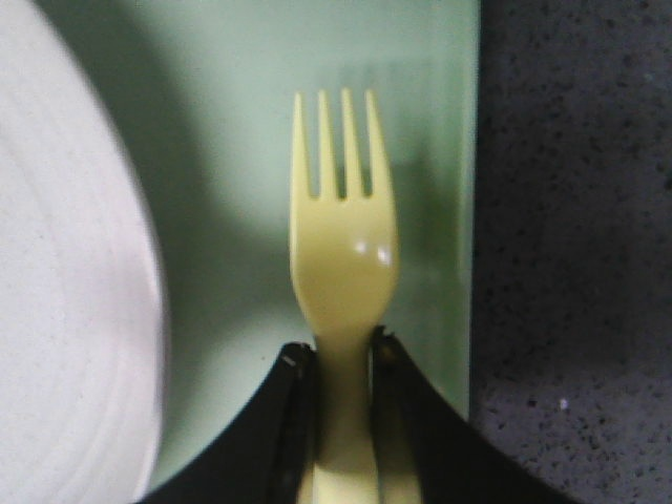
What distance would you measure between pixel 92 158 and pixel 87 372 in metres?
0.063

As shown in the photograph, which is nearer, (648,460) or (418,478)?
(418,478)

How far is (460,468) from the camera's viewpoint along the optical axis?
0.067 meters

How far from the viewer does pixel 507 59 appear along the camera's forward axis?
0.132m

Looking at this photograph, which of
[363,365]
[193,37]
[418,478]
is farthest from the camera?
[193,37]

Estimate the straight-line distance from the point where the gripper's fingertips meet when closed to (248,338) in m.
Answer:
0.041

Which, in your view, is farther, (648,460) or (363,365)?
(648,460)

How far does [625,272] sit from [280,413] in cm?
10.6

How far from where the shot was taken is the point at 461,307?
140 mm

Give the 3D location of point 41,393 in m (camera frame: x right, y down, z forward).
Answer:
(-0.085, 0.045, 0.153)

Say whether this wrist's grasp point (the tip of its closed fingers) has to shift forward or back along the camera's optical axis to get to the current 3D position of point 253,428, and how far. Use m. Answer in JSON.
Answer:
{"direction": "back", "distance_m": 0.038}

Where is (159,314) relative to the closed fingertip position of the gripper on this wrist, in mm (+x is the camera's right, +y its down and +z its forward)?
(-43, -15, 3)

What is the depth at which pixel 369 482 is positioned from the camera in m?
0.106

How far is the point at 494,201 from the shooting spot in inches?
5.45

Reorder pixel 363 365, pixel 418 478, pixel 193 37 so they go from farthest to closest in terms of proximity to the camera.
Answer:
pixel 193 37, pixel 363 365, pixel 418 478

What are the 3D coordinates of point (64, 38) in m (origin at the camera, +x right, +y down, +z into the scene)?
(-0.069, -0.052, 0.135)

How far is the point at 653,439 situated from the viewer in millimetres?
150

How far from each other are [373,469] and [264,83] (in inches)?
3.73

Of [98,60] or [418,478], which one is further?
[98,60]

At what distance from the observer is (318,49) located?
0.131 meters

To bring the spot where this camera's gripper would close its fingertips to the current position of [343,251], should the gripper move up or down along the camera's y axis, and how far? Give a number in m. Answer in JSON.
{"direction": "up", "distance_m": 0.029}

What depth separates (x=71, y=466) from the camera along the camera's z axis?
0.489 ft

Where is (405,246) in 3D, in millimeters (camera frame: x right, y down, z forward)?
(20, 2, 139)

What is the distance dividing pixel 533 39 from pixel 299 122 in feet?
0.213

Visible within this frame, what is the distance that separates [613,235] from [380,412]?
3.30 inches

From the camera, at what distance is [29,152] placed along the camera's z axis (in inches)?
5.44

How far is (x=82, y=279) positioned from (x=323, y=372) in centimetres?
7.8
